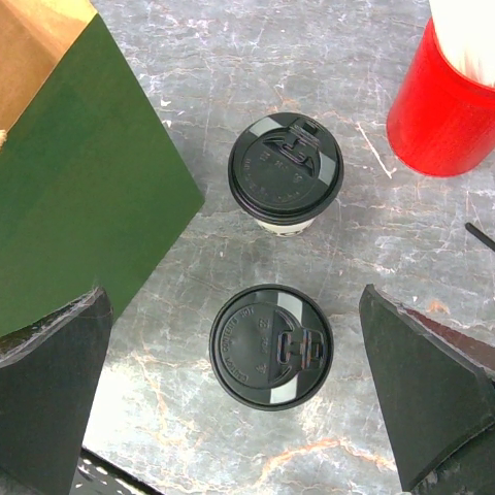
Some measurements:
How far left/right must the TCP travel to sit in line with the black lid near (269, 330) (inches)? Looks like 0.9 inches right.
How much farther forward along the tool axis is the black lid near (269, 330) than the fingertips (inches)? Around 2.8 inches forward.
